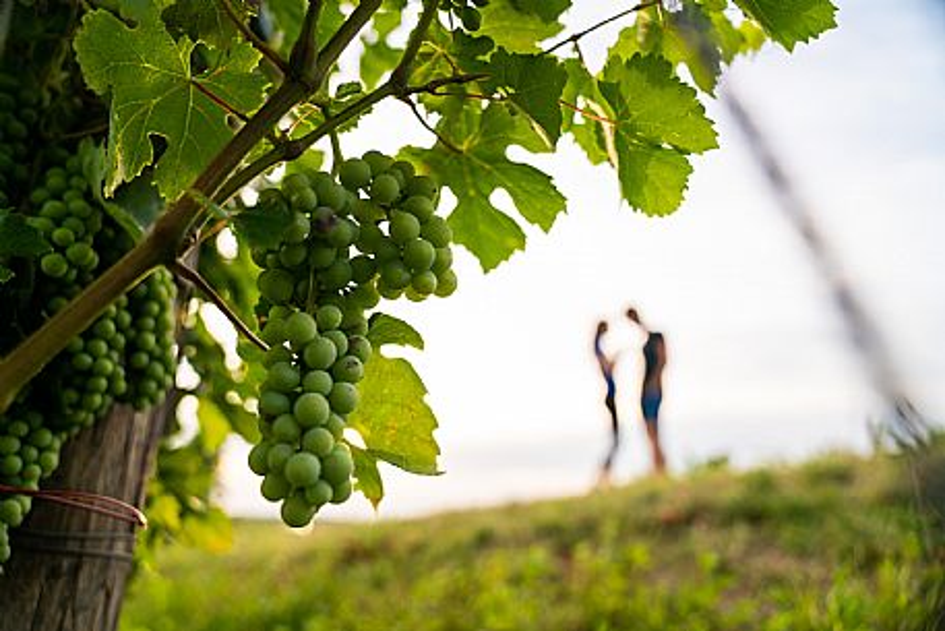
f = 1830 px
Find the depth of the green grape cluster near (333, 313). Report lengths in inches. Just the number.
33.9

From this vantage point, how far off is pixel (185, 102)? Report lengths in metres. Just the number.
0.911

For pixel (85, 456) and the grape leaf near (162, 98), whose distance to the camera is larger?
pixel (85, 456)

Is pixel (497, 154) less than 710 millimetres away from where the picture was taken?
no

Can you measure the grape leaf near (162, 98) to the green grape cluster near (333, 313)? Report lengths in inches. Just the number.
5.8

